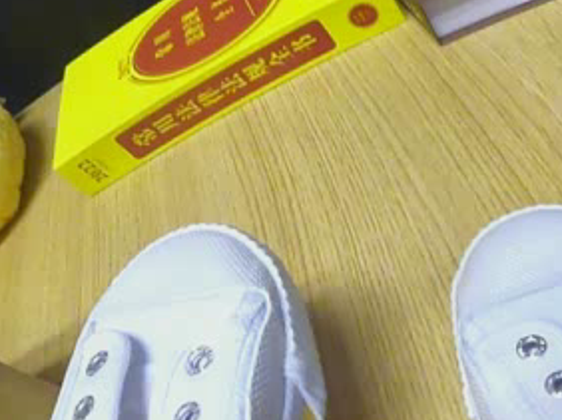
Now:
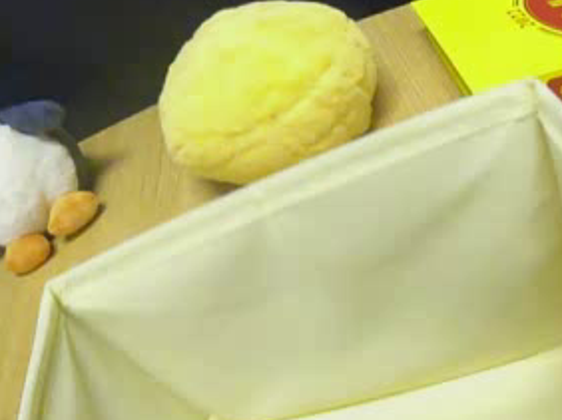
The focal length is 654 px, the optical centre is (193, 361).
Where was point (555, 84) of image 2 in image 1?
[124, 139]
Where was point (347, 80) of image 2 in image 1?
out of view
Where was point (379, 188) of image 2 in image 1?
out of view
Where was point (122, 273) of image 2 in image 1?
out of view
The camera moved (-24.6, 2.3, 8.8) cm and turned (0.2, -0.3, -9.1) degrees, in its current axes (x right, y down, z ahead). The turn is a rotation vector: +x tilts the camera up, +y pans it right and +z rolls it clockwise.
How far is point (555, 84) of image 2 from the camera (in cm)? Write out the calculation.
Same point in image 1: (124, 139)
Lens distortion: too large to triangulate
Depth ≈ 33.5 cm
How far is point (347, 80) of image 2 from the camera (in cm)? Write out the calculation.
Same point in image 1: out of view, so can't triangulate
Depth ≈ 37.9 cm
